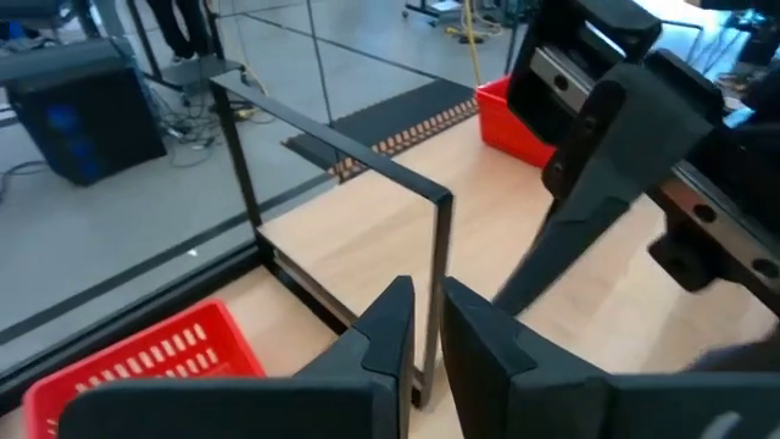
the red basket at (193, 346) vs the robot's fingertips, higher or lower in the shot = lower
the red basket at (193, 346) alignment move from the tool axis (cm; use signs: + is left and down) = [15.5, 12.4]
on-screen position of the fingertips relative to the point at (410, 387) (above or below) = above
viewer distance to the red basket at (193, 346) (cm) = 28.1
